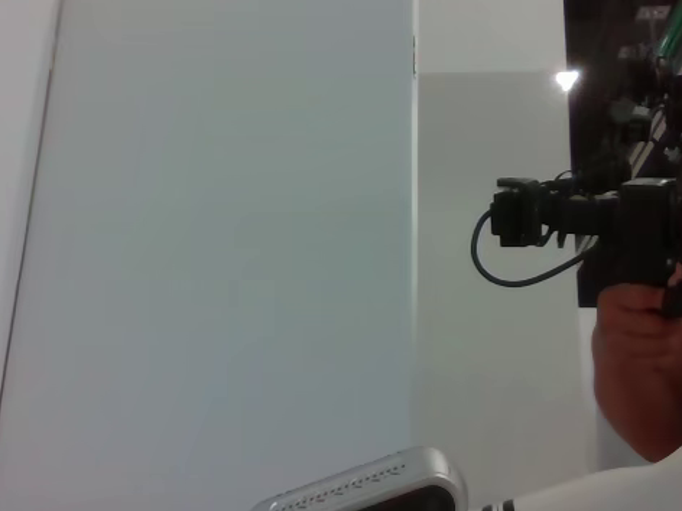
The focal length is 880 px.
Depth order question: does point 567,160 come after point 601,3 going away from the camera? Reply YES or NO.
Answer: NO
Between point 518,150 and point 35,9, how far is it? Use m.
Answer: roughly 1.39 metres
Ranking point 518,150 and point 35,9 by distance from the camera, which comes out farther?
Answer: point 518,150
